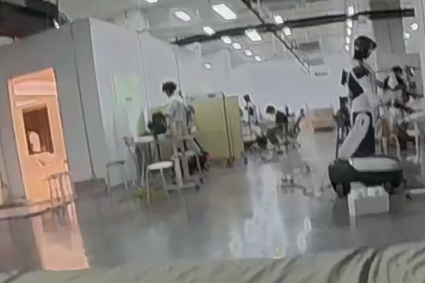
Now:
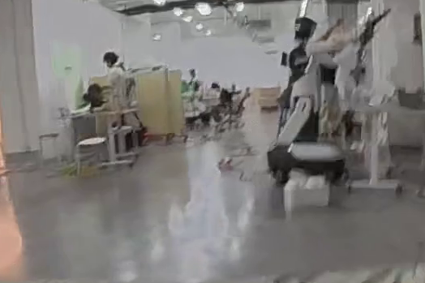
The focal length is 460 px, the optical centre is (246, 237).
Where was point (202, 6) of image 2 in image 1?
[251, 33]
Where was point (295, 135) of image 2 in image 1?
[354, 149]
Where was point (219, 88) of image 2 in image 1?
[274, 112]
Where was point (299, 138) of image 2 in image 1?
[358, 152]
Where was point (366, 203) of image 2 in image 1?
[424, 207]
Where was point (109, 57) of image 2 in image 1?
[168, 87]
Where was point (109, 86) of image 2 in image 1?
[170, 113]
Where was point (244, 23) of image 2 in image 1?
[293, 46]
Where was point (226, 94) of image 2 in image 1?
[281, 117]
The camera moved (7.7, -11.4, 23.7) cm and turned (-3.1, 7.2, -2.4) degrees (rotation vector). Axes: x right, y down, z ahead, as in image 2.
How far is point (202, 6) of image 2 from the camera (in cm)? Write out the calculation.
Match in image 1: (251, 33)
Lens distortion: too large to triangulate
Depth by eye ≈ 676.3 cm
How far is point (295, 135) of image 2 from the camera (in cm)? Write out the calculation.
Match in image 1: (354, 149)
Lens distortion: small
Corrected for the turn = (354, 149) rotated by (3.1, -7.2, 2.4) degrees = (299, 128)
Parallax in y = 128 - 135 = -7 px, too small to triangulate
Depth by eye ≈ 411.2 cm
